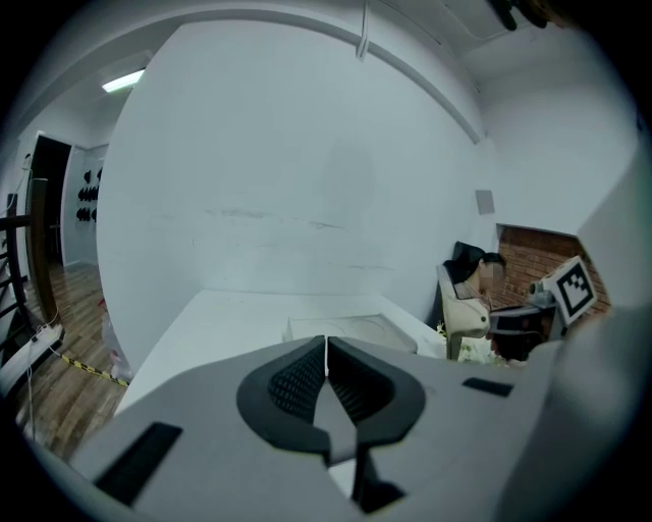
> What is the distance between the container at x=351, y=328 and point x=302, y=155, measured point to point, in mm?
586
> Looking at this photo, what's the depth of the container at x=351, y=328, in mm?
323
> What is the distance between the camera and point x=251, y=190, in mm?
473
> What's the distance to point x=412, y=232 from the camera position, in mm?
753
